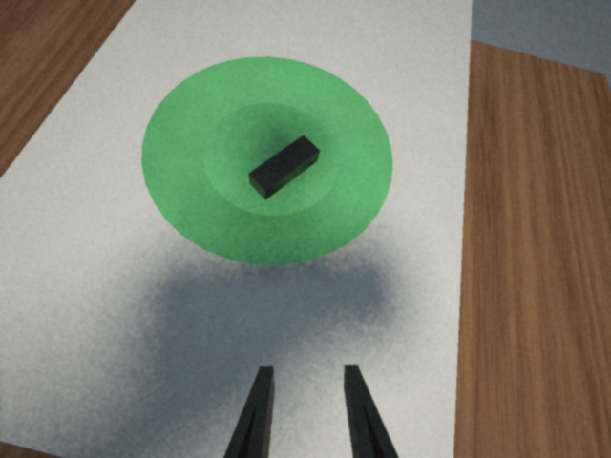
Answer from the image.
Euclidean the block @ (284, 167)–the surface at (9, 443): 21.9 cm
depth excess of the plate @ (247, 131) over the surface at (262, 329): 5.1 cm
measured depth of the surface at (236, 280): 20.3 cm
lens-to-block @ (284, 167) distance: 21.7 cm
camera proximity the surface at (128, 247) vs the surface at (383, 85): the surface at (128, 247)
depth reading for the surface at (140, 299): 19.1 cm
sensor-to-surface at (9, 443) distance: 15.9 cm
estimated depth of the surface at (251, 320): 19.4 cm
